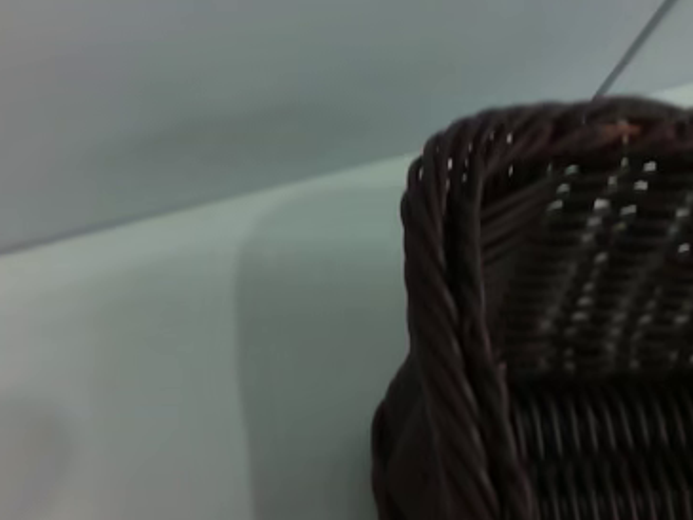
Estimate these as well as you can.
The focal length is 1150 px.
- Can you tell how far the surface at (262, 40) is from the camera? [millimeters]
- Around 318 millimetres.
- What depth would a depth sensor at the camera report for the surface at (164, 88)? [millimeters]
- Around 320 millimetres.
- Tell me how far into the scene the surface at (357, 200) sits, measured from the camera. [millimeters]
- Around 425 millimetres.
- What's the depth to the surface at (120, 276)? [millimeters]
- Around 389 millimetres.
- Distance of the surface at (523, 378) from camera < 300 millimetres? Answer yes or no.
- No.
